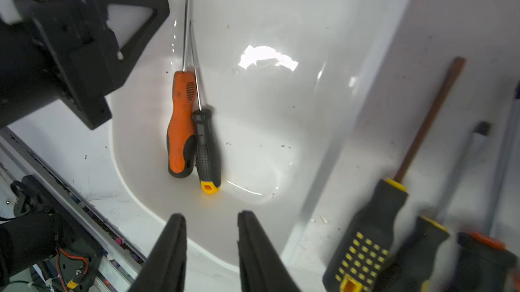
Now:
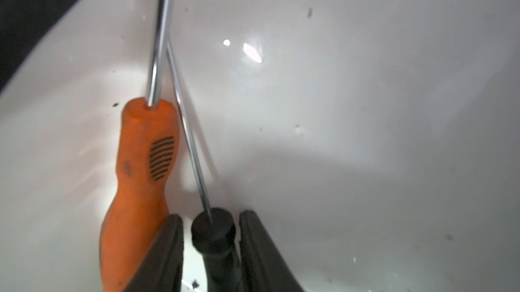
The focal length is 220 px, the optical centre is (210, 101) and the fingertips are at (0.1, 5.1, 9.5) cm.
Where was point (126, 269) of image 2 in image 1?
[181, 141]
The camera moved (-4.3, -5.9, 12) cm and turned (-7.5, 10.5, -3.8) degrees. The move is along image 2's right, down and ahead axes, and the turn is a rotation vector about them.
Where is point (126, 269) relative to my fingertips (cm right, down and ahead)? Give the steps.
Match in image 1: (181, 141)
Lens distortion: small
With the camera's turn undone = (181, 141) rotated by (7.5, -10.5, 3.8) degrees = (137, 109)
Shift in y = 109 - 269 = -160 px
Pixels from centre = 109 - 101 = 8 px
Depth = (focal length * move down - pixels from centre * move ahead) / shift = (220 * (-5.9) - 8 * 12) / (-160) = (-1298 - 96) / (-160) = -1394 / (-160) = 8.7 cm
Right of the camera ~ -3.4 cm
Down from the camera ~ 6.3 cm
Offset = (right, down, depth) - fingertips = (-3.4, 6.3, 8.7) - (0.1, 5.1, 9.5) = (-3.5, 1.2, -0.8) cm
Between the fingers? maybe
